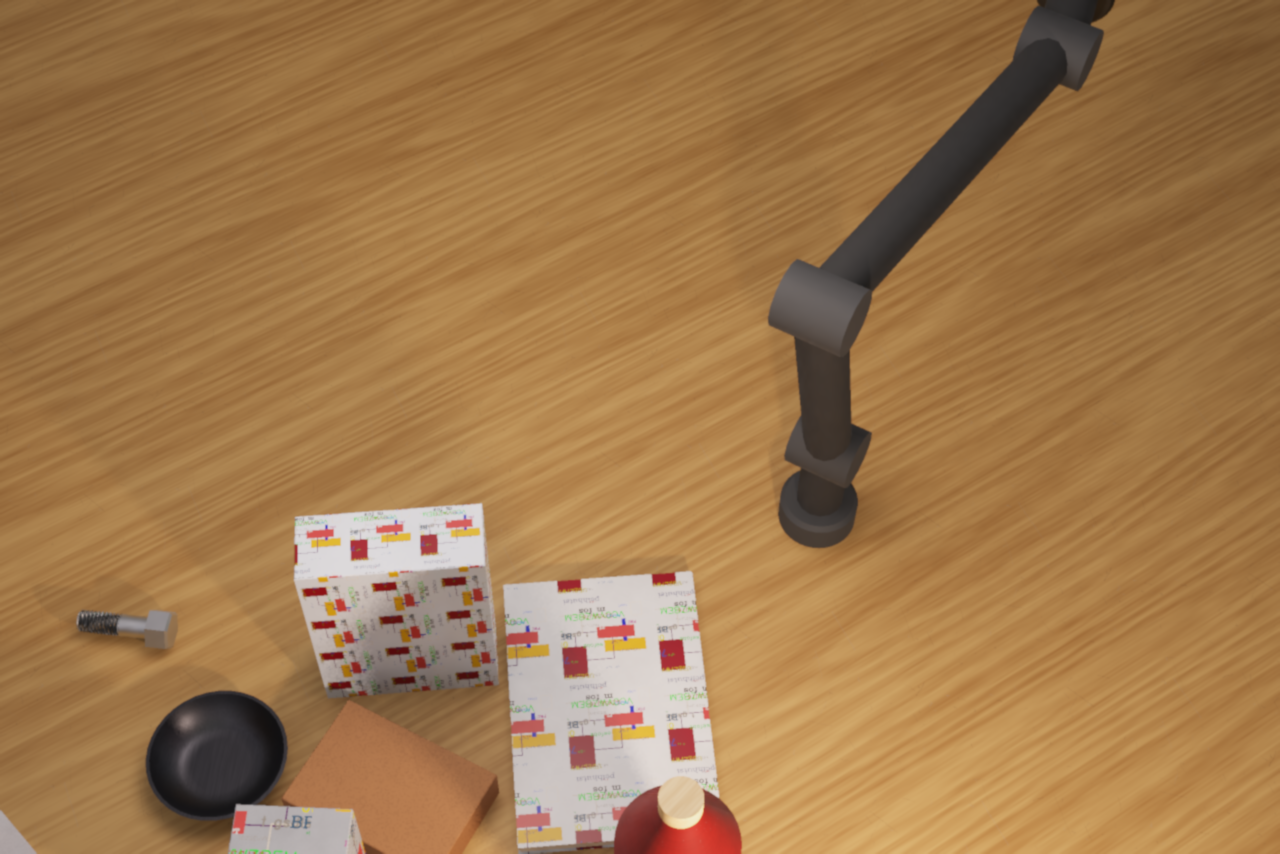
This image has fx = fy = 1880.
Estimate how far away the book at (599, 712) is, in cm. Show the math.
Actual size ≈ 16.5 cm
Opposite edges: (511, 719), (707, 705)
Apparent size = √((707 − 511)² + (719 − 705)²) = 196 px
Distance from the camera = focal length × actual size / apparent size = 1880 × 16.5 / 196 = 158.3 cm
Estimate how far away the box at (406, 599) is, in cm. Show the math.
Actual size ≈ 14.7 cm
Opposite edges: (302, 608), (491, 593)
Apparent size = √((491 − 302)² + (608 − 593)²) = 190 px
Distance from the camera = focal length × actual size / apparent size = 1880 × 14.7 / 190 = 145.5 cm
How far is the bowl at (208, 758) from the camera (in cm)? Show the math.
Actual size ≈ 11.5 cm
Opposite edges: (151, 788), (280, 721)
Apparent size = √((280 − 151)² + (788 − 721)²) = 145 px
Distance from the camera = focal length × actual size / apparent size = 1880 × 11.5 / 145 = 149.1 cm
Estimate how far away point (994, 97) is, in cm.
148.1
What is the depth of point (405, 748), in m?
1.538
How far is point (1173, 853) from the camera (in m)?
1.535
